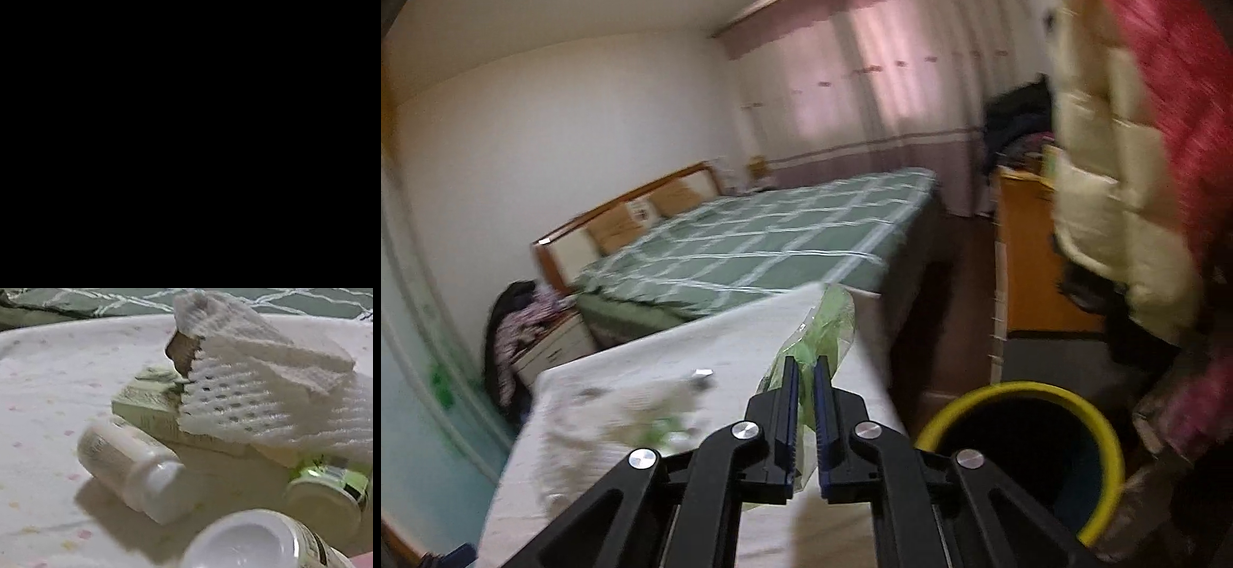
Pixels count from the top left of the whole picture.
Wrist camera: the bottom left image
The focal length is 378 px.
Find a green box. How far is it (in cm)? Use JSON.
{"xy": [156, 415], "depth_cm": 30.5}
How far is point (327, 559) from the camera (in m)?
0.150
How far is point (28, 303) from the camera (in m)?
1.286
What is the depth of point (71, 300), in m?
1.238
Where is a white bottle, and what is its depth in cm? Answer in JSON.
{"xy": [132, 470], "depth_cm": 23.2}
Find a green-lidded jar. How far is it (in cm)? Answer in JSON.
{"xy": [328, 494], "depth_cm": 20.8}
